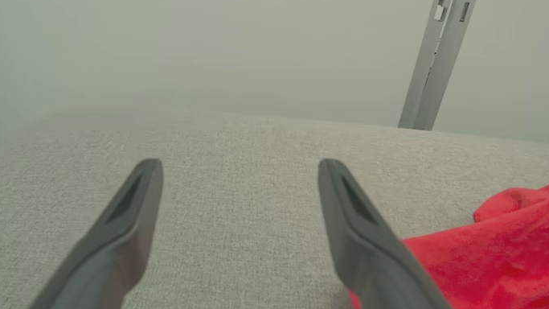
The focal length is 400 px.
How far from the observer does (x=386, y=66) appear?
2.607ft

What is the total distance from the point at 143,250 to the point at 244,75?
72.9cm

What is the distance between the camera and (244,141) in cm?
43.5

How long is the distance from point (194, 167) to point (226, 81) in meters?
0.451

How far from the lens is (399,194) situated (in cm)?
37.2

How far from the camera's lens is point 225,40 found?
0.754m

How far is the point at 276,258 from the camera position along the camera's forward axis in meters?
0.284

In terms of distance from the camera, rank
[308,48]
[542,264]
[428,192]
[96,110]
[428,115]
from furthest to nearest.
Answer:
[428,115]
[308,48]
[96,110]
[428,192]
[542,264]

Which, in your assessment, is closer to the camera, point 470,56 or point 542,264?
point 542,264

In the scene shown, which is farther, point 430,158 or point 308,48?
point 308,48

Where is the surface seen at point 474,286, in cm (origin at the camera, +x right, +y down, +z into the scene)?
(11.8, 7.8, 24.8)

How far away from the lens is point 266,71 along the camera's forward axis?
787 millimetres

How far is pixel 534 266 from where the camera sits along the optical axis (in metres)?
0.262

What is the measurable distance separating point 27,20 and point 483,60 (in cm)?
89.1

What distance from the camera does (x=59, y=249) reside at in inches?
10.45

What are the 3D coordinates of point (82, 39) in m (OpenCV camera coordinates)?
(-0.382, -0.230, 0.737)

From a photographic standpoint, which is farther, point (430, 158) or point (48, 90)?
point (48, 90)

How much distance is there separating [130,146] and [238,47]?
42.0 centimetres

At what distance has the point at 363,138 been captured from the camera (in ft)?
1.583

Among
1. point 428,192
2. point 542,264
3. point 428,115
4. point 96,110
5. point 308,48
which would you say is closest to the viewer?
point 542,264

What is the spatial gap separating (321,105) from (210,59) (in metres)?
0.246

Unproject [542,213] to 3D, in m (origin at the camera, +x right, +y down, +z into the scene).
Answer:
(0.165, 0.037, 0.263)

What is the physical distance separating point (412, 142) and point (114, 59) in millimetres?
583
